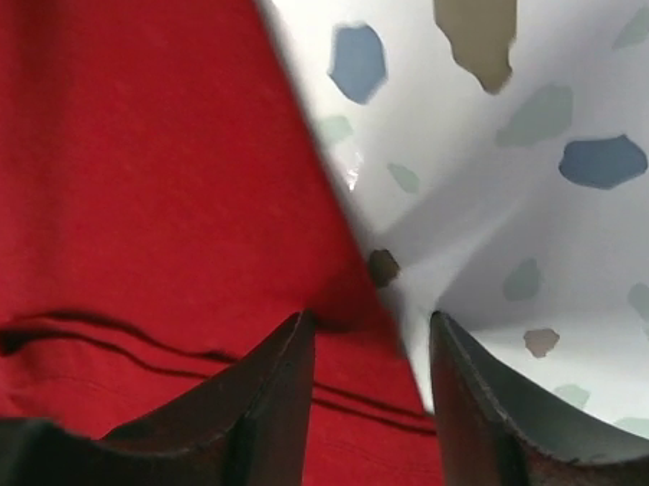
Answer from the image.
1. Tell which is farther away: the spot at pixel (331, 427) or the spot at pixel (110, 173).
the spot at pixel (331, 427)
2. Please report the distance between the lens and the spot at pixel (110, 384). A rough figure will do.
20 cm
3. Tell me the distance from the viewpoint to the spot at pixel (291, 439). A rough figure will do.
11 cm
